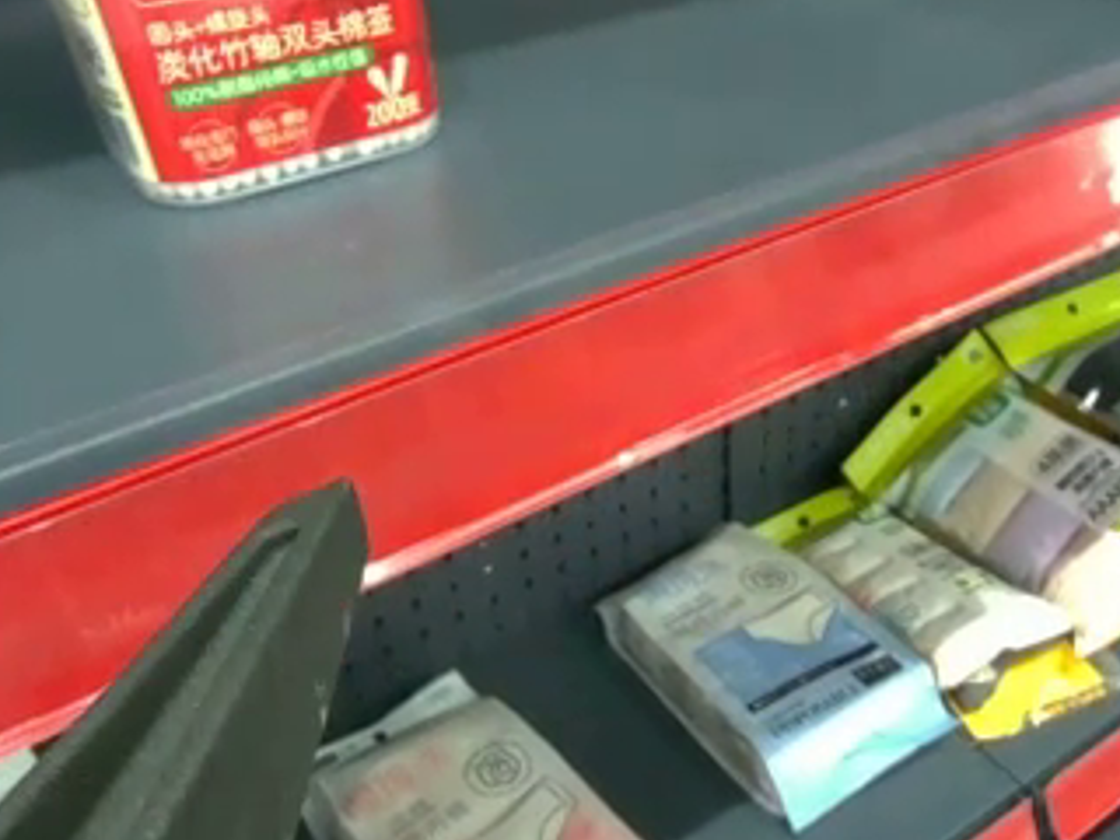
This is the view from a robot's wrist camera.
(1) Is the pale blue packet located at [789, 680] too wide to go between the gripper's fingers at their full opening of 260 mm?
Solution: no
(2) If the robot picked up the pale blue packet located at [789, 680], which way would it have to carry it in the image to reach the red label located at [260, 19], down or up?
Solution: up
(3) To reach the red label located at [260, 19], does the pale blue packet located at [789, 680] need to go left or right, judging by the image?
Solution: left
